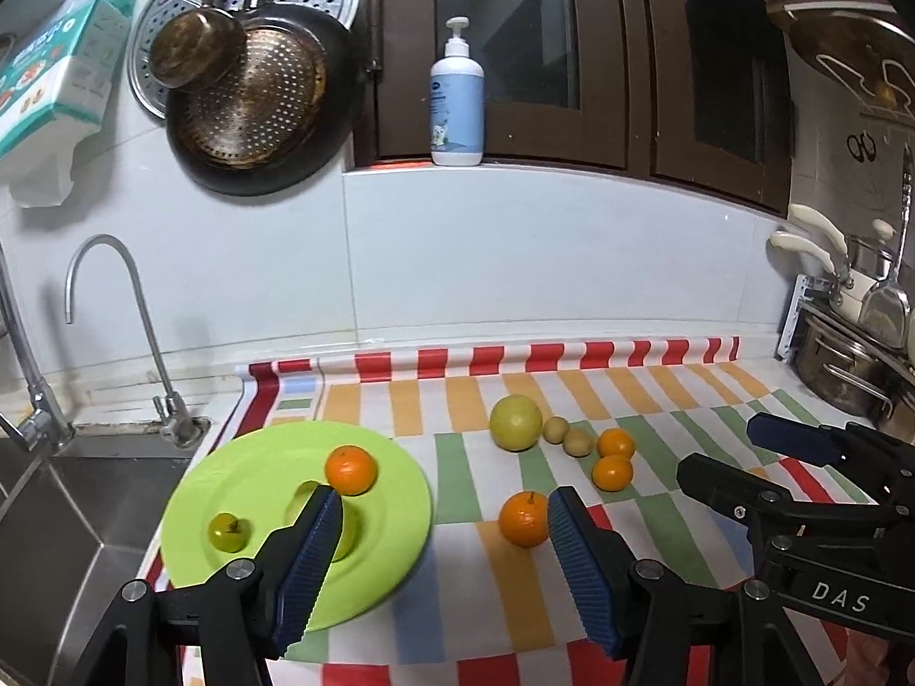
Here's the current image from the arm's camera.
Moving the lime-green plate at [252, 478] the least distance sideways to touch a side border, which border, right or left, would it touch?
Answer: Left.
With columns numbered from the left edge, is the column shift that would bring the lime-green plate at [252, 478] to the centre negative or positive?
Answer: Positive.
